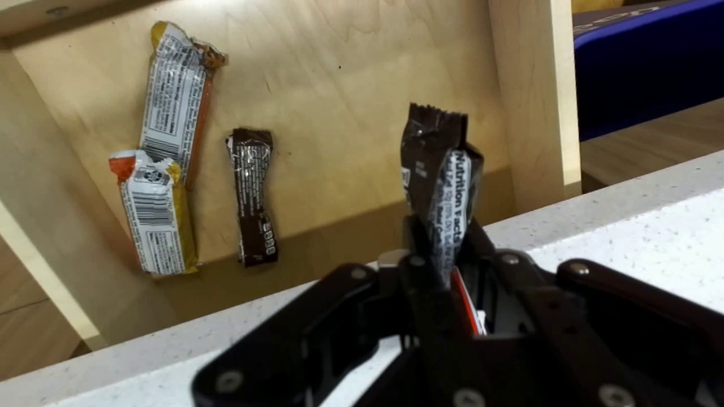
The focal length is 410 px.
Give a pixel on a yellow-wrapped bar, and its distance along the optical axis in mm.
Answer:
(159, 226), 312 mm

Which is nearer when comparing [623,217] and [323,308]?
[323,308]

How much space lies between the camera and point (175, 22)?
0.297 metres

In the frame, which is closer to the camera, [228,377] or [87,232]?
[228,377]

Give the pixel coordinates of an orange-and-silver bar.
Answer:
[174, 104]

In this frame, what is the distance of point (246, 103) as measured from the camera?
1.069ft

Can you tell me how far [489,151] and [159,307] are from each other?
1.073ft

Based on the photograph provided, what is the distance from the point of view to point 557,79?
25.8cm

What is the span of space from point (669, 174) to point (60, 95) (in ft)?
1.385

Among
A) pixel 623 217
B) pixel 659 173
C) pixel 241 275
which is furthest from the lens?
pixel 241 275

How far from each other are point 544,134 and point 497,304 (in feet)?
0.679

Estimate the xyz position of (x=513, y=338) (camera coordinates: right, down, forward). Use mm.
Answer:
(34, 32, 95)

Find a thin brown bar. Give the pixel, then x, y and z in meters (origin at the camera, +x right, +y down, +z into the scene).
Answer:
(254, 198), at (-0.088, 0.000, 0.327)

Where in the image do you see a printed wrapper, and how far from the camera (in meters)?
(435, 161), 0.137 meters

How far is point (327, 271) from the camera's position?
1.297 ft

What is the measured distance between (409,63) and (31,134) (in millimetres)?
277

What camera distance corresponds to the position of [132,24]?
0.964 feet

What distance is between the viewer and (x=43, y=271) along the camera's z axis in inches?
10.41

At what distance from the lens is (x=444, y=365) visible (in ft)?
0.254

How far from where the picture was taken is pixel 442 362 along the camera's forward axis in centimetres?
7.8

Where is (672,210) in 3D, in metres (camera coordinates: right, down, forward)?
(0.171, 0.006, 0.231)
